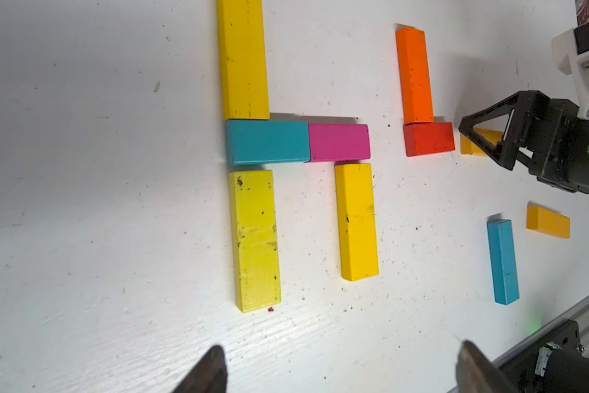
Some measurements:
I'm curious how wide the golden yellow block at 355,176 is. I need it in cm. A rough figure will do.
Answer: 3 cm
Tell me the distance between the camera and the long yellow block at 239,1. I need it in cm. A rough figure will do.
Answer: 23 cm
